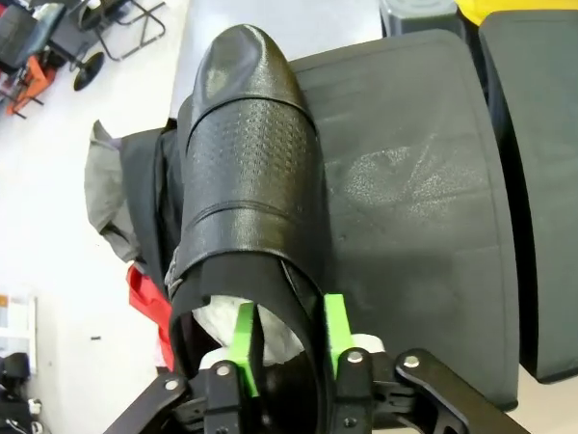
Please report the distance between the lens and the surface at [299, 147]. Give it in cm.
Answer: 17.0
Give the depth of the surface at [387, 337] relative to the camera. Give it in cm.
Answer: 20.0
Which lies at a shorter distance from the camera: the surface at [148, 311] or the surface at [549, 203]?
Answer: surface at [549, 203]
Can you see whether the surface at [53, 87] or the surface at [87, 420] is farther from the camera?
Answer: surface at [53, 87]
